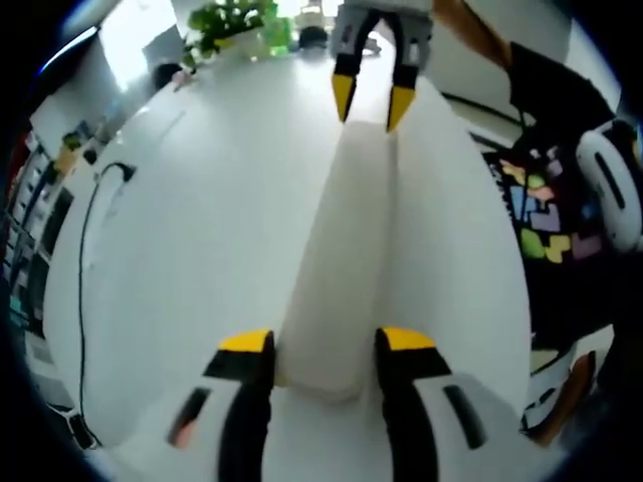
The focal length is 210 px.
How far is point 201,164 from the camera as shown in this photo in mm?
236

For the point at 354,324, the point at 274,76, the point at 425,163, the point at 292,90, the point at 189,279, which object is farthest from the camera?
the point at 274,76

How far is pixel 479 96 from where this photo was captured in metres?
1.421

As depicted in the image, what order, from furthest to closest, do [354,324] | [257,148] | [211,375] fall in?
1. [257,148]
2. [354,324]
3. [211,375]

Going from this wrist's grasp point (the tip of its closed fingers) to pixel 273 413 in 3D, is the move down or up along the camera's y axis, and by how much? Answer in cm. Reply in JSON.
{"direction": "down", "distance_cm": 7.7}

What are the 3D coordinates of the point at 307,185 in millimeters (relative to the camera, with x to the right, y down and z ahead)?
(-20, -53, 202)

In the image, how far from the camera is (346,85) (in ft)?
0.499

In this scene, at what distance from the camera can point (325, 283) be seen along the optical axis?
0.119 m

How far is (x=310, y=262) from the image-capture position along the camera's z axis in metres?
0.127

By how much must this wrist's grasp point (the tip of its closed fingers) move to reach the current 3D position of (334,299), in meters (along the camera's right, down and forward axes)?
(0.006, -0.017, -0.010)

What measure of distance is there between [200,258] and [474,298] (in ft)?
0.810

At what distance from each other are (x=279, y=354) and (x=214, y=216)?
0.504 feet

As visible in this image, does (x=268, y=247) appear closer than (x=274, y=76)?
Yes

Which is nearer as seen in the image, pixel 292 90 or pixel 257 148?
pixel 257 148

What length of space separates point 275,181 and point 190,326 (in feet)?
0.537

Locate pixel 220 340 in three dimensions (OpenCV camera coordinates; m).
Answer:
(-0.085, 0.081, 0.138)

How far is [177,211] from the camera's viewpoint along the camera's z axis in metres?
0.201

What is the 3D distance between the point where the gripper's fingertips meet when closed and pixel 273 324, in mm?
44

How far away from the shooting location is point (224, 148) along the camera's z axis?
0.809ft

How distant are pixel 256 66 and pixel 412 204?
65.2cm

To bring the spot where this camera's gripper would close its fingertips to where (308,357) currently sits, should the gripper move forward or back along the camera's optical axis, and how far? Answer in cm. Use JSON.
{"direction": "back", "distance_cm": 2.3}

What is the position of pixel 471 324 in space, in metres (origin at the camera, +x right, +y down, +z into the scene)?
(0.116, 0.069, 0.131)

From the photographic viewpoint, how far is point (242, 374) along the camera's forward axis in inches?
2.57

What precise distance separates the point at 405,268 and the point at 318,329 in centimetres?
8.7

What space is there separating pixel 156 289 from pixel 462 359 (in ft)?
0.940

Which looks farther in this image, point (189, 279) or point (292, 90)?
point (292, 90)

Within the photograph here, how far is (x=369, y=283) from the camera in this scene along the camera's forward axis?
0.119 m
